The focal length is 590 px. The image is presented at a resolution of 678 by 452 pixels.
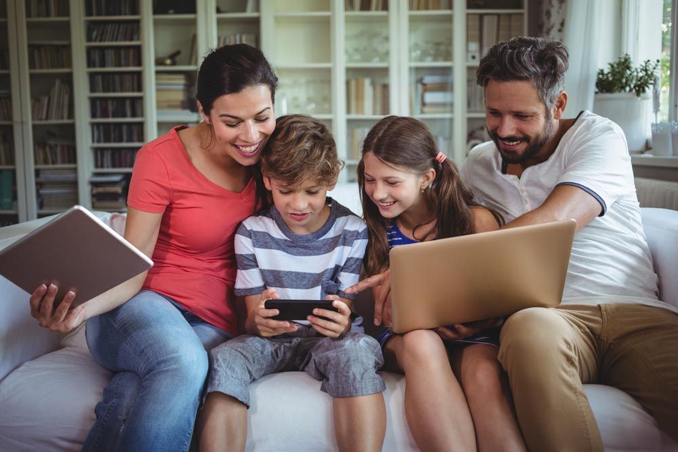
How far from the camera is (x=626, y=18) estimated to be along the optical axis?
3035 millimetres

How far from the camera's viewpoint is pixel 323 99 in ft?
13.4

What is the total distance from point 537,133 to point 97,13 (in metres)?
3.46

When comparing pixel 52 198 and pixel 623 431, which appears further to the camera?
pixel 52 198

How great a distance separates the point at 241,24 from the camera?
4047mm

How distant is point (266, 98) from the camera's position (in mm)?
1381

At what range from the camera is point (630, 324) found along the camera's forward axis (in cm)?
125

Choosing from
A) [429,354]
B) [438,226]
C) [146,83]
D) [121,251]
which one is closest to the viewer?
[121,251]

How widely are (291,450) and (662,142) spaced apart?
1811 millimetres

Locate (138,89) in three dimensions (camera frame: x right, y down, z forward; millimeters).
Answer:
(-1378, -937, 4070)

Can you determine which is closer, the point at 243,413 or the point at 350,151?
the point at 243,413

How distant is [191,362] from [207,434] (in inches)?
5.6

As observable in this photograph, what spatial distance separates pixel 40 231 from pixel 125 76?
3361mm

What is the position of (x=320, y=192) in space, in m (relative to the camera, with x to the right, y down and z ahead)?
(-0.04, -0.08, 1.41)

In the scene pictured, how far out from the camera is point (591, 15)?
3053 millimetres

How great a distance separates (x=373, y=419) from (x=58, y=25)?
3935 millimetres

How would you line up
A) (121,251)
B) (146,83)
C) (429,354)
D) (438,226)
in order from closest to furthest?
(121,251) < (429,354) < (438,226) < (146,83)

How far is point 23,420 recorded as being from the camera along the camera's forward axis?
1249mm

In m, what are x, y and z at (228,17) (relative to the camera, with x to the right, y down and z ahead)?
(-0.75, -1.41, 3.99)

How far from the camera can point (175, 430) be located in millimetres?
1080

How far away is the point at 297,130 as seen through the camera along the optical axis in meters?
1.43

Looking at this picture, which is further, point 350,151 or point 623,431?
point 350,151

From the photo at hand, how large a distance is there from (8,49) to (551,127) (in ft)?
12.7
